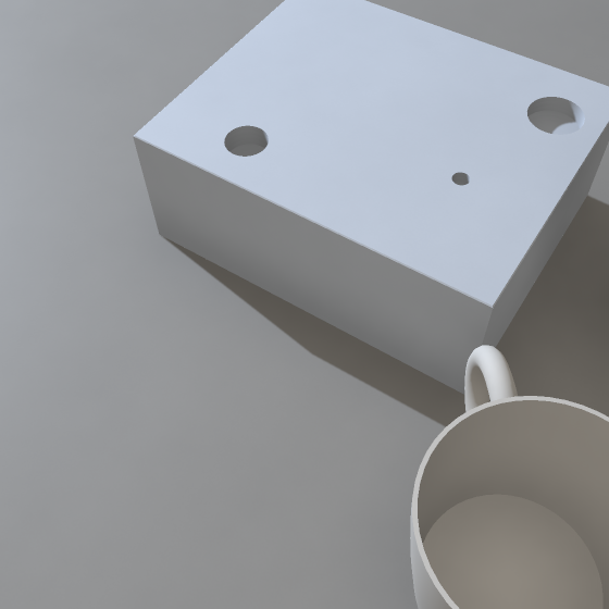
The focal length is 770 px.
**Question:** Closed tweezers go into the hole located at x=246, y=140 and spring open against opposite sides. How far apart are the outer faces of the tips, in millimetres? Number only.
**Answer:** 20

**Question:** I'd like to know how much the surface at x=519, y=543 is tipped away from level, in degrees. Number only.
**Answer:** 0

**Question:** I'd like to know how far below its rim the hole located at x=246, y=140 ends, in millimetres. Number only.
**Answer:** 11

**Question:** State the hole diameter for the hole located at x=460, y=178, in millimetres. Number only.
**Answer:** 8

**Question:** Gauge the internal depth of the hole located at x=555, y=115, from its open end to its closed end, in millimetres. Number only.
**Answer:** 8

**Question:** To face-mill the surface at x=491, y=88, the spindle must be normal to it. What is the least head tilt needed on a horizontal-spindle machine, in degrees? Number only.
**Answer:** 90

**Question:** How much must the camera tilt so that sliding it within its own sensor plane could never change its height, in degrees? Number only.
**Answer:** 35

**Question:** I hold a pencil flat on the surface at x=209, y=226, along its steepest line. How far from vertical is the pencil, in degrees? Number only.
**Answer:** 0

